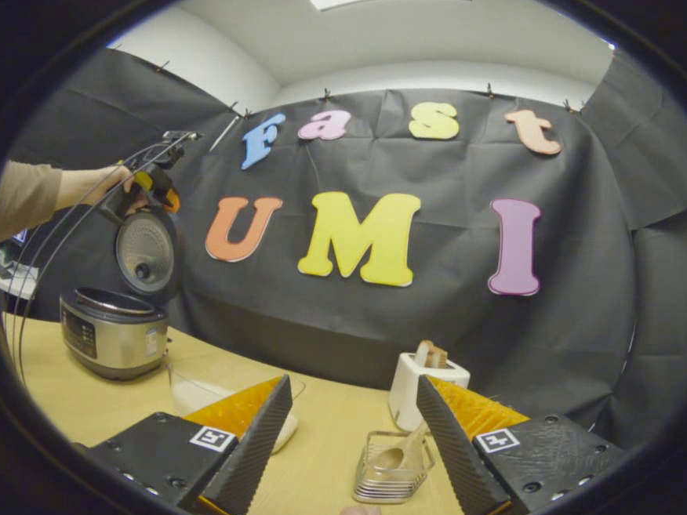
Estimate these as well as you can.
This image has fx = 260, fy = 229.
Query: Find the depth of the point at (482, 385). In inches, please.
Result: 21.9
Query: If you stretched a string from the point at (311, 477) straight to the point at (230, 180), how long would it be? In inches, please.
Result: 49.4
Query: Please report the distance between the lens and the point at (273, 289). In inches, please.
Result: 31.9
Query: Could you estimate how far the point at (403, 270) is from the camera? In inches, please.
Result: 27.5
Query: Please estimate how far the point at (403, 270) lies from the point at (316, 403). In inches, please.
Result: 17.9
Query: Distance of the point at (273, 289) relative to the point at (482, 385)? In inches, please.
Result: 28.5
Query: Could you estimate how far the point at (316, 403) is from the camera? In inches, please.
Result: 19.6
